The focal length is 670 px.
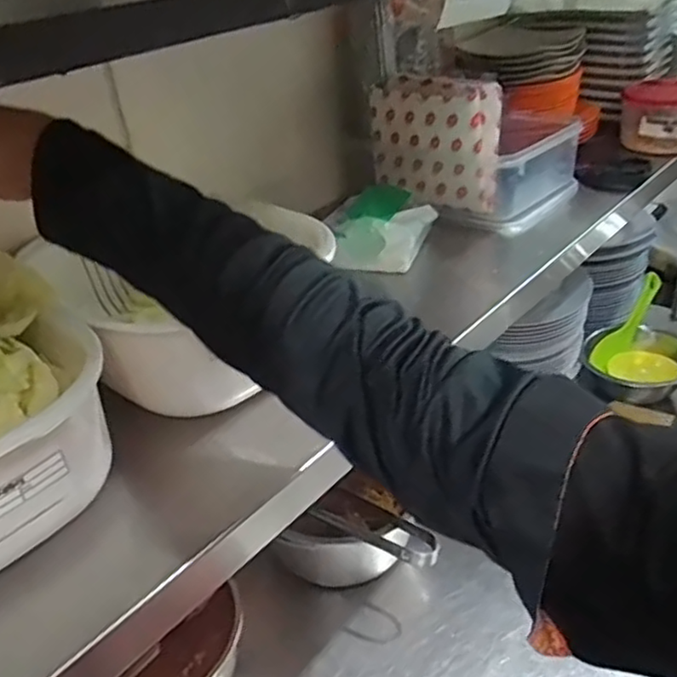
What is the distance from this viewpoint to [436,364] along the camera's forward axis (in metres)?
0.319

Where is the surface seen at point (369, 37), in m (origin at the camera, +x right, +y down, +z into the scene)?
(0.033, -0.322, 0.734)

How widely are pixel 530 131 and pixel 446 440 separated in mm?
576

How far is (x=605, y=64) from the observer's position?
2.952 feet

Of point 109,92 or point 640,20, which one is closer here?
point 109,92

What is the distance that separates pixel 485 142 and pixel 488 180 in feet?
0.126

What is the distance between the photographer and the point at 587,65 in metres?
0.909

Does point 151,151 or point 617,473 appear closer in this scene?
point 617,473

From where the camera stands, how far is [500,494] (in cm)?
26.9

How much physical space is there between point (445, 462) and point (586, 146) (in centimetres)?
72.1

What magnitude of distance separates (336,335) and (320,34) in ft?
1.662

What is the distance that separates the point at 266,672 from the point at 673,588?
25.35 inches

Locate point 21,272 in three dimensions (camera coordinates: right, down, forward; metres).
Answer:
(-0.209, -0.043, 0.449)

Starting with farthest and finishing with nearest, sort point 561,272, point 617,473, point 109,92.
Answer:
point 561,272 > point 109,92 > point 617,473

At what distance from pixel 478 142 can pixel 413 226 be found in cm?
11.4

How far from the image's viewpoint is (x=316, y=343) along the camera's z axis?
32.1 cm

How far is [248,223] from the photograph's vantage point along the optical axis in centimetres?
36.2

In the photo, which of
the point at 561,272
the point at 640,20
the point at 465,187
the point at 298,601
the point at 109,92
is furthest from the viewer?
the point at 561,272

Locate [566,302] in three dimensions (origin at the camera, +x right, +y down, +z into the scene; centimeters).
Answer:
(31.6, -4.9, 92.7)

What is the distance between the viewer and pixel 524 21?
3.194 feet

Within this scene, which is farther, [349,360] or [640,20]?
[640,20]

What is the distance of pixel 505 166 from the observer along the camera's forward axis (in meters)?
0.672

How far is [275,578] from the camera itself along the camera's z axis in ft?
2.586
